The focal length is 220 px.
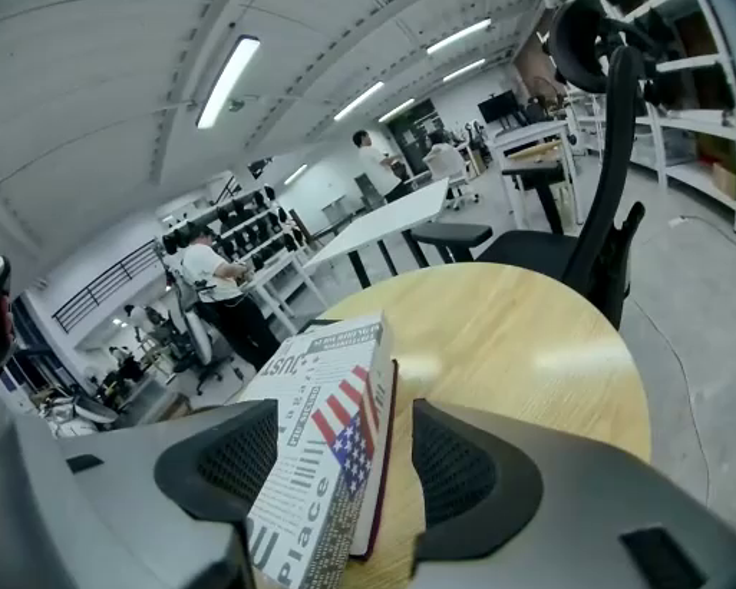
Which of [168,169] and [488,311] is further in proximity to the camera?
[168,169]

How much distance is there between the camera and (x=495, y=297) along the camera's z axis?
11.70 inches

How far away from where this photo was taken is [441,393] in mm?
224

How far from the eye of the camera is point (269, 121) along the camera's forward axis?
2.938 meters

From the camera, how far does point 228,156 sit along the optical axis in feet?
10.392

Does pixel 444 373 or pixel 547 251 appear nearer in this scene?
pixel 444 373

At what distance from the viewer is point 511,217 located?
81.23 inches

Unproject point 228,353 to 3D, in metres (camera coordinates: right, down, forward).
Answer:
(-2.069, 0.892, 2.806)

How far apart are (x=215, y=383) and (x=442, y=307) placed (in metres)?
3.007

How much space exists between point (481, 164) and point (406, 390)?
5650 millimetres

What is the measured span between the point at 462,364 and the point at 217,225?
3646 millimetres

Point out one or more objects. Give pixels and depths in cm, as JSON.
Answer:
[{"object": "maroon book", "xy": [388, 447], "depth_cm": 19.8}]

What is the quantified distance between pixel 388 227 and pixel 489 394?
74.8 cm

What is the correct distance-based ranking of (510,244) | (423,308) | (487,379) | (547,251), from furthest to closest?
(510,244) → (547,251) → (423,308) → (487,379)

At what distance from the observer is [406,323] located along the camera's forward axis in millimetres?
357

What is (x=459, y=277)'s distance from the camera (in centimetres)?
38.5

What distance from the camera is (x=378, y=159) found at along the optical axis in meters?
2.673

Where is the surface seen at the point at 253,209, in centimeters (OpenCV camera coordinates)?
(-182.5, -137.7, 307.0)
